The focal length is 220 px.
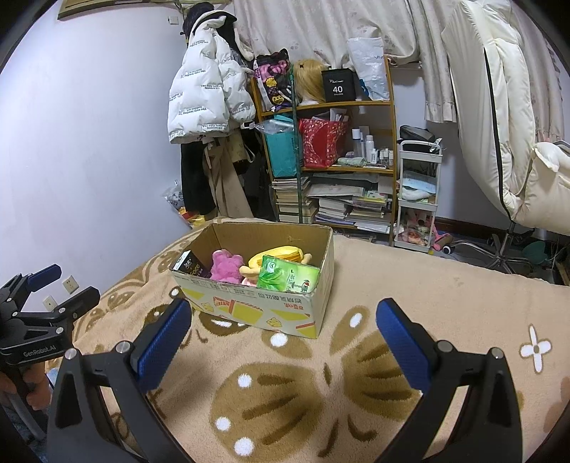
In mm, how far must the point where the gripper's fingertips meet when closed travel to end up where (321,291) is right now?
176

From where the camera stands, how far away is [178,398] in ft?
0.777

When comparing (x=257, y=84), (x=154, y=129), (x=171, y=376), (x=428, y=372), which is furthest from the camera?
(x=154, y=129)

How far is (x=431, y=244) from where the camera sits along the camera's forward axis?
1.000m

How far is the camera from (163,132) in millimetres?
1140

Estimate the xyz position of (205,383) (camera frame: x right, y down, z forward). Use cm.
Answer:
(-11.8, 22.0, 26.1)

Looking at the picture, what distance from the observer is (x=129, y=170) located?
1032 millimetres

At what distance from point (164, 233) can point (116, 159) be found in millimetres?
592

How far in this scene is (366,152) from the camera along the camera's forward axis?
100.8 centimetres

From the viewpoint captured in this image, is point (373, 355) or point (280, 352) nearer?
point (373, 355)

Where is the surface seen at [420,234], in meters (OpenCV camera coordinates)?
(0.729, -0.012, 1.009)

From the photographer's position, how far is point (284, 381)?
0.257m

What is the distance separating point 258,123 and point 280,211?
1.753 ft

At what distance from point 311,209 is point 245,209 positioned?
391mm

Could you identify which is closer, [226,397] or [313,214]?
[226,397]

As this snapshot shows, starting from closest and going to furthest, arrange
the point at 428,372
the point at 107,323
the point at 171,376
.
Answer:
the point at 428,372, the point at 171,376, the point at 107,323

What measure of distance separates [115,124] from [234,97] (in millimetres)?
741

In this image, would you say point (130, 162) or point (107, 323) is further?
point (130, 162)

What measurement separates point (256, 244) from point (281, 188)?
827mm

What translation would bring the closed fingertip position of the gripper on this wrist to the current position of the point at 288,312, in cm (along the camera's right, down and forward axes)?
(0.5, 6.4, 15.2)

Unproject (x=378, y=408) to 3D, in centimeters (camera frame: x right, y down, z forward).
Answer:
(12.0, 21.7, 19.5)

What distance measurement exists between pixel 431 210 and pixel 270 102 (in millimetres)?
957

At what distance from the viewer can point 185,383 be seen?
0.259m

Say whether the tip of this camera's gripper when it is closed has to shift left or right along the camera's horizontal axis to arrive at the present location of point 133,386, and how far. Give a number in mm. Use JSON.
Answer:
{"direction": "left", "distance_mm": 48}

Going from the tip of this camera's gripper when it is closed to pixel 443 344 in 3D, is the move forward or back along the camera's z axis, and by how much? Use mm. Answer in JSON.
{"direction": "back", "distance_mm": 68}

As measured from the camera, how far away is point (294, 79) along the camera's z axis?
896mm

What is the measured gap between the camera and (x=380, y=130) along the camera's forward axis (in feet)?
3.291
